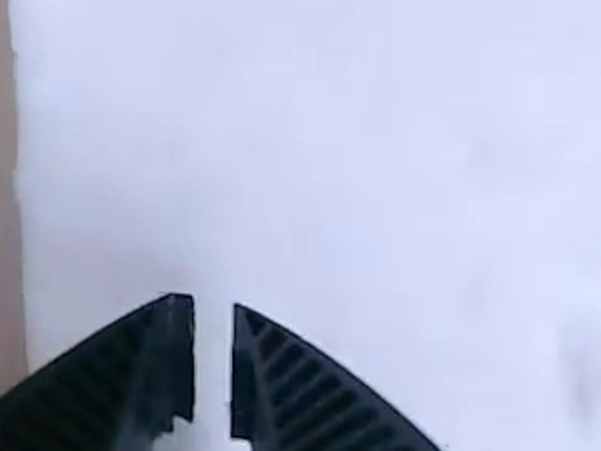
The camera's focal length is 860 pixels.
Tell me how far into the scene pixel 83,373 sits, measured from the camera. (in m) About 0.116 m
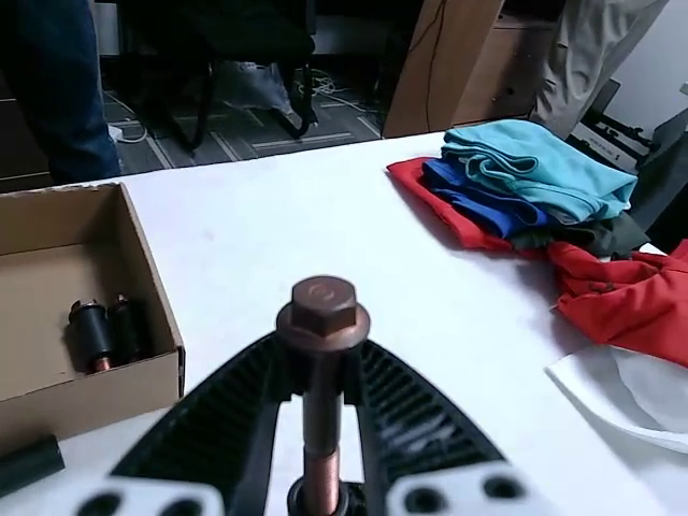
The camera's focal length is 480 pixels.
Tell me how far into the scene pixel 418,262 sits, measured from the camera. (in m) About 0.440 m
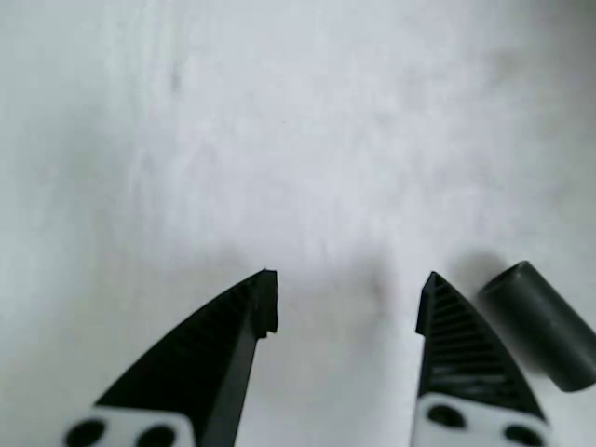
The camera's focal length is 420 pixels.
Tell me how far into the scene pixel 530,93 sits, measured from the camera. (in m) About 0.147 m
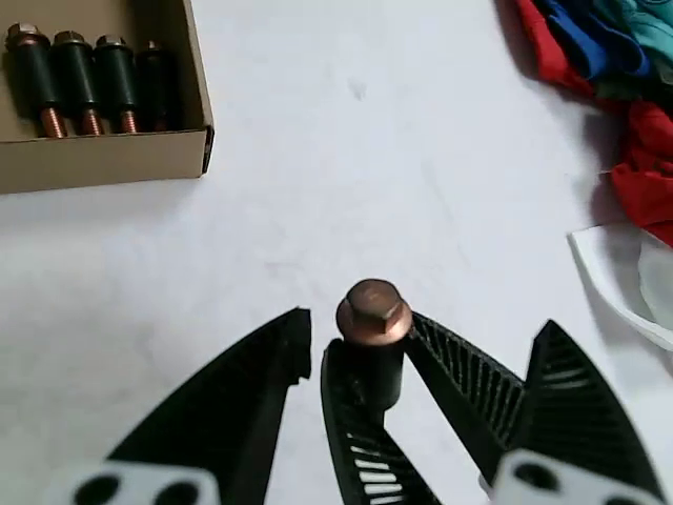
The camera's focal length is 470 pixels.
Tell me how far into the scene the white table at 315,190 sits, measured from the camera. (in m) About 0.304 m
